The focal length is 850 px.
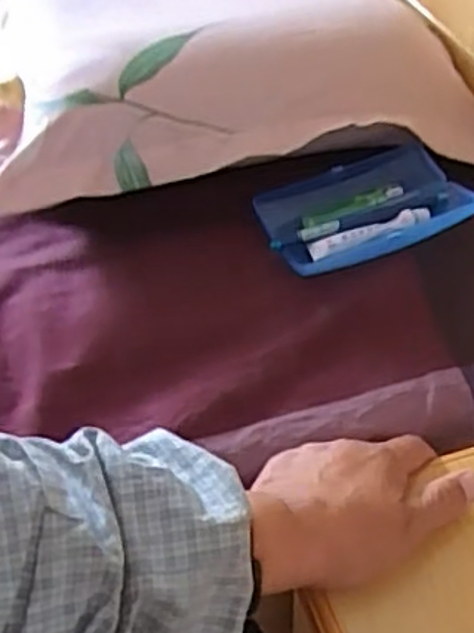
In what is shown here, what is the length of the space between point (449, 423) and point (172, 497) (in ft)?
0.807

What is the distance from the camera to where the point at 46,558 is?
334 mm

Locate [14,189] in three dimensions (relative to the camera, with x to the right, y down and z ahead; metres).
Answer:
(-0.161, -0.093, 0.622)

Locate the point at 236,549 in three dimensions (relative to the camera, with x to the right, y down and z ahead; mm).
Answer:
(0, 101, 369)

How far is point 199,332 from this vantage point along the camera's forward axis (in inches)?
22.76

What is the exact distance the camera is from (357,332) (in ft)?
1.889

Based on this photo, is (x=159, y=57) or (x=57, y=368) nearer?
(x=57, y=368)

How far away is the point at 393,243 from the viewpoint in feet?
2.012

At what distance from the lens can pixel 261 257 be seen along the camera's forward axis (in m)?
0.632

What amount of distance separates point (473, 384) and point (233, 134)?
27.1 cm

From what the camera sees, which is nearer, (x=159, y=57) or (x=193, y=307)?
(x=193, y=307)

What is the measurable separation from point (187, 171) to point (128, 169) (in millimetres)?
47

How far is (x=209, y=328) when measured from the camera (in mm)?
580

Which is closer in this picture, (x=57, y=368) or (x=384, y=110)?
(x=57, y=368)

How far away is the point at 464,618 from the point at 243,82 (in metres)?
0.435

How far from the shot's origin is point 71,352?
0.571 metres

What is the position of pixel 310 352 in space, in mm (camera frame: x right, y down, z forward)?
(49, 24, 567)

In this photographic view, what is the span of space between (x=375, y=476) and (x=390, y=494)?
15 millimetres

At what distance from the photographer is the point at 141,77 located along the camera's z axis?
65.9 cm

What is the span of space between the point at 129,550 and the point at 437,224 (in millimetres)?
358

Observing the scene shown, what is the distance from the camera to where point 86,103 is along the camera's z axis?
64.1cm
